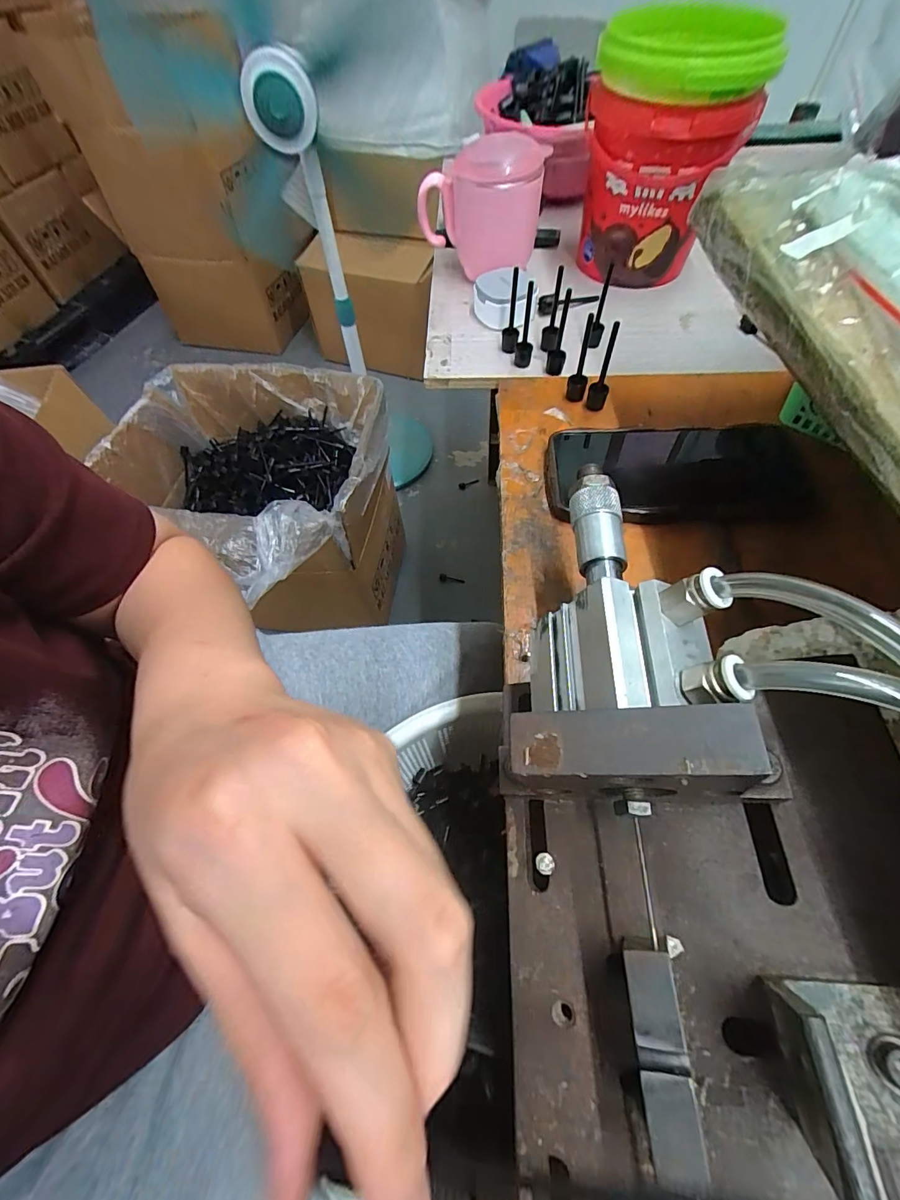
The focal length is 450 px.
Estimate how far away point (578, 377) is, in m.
0.33
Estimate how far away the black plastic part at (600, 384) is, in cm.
32.6
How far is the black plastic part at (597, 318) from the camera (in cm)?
37.8
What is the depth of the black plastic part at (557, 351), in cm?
35.9
